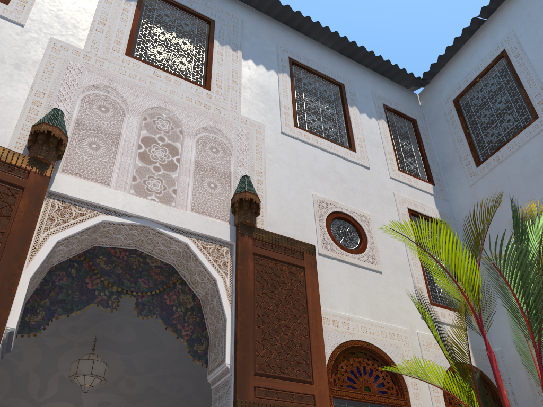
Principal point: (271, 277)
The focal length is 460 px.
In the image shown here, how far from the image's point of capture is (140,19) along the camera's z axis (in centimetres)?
457

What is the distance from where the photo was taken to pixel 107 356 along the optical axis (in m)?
4.53

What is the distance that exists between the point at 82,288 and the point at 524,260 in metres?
2.29

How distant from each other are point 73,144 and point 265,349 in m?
1.61

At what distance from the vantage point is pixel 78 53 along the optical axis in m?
3.06

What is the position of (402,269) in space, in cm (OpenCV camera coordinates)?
(103, -6, 363)

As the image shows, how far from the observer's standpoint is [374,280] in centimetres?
340

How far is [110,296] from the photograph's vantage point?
2647 millimetres

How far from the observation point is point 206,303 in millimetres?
2830

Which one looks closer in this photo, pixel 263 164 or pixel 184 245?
pixel 184 245

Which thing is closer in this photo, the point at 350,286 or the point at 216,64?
the point at 350,286

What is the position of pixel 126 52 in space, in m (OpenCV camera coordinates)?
(-1.03, -1.59, 3.30)

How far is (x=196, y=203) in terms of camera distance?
9.59ft

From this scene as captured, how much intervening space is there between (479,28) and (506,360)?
3382mm

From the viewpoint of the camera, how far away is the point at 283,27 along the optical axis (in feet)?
15.1

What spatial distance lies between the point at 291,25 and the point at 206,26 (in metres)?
1.14

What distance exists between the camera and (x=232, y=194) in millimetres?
3116

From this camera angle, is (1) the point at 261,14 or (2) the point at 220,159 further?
(1) the point at 261,14

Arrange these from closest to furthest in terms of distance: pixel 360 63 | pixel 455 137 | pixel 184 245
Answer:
pixel 184 245, pixel 455 137, pixel 360 63

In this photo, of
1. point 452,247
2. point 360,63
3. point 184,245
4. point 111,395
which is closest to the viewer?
point 184,245

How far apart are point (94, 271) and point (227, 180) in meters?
1.07

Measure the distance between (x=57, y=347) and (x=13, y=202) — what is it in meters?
2.43

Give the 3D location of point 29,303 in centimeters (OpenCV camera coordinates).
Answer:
(-126, 14, 242)
